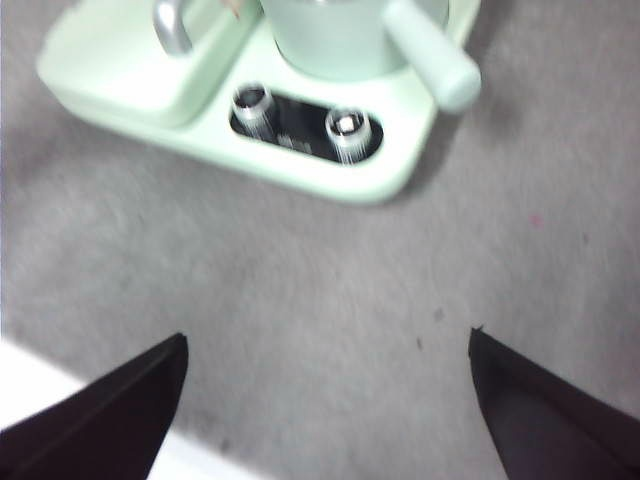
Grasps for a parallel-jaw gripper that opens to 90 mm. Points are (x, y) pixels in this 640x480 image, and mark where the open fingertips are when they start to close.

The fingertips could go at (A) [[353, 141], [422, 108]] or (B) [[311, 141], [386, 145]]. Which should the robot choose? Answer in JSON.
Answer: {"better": "B", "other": "finger_hits_object"}

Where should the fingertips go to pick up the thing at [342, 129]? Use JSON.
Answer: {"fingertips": [[316, 145], [385, 127]]}

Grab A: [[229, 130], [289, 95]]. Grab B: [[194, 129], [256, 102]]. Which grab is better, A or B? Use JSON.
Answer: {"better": "A", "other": "finger_hits_object"}

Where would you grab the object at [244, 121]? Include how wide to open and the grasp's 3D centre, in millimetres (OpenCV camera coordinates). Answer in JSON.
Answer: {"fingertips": [[227, 126], [288, 95]], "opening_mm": 57, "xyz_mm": [-58, -106, 375]}

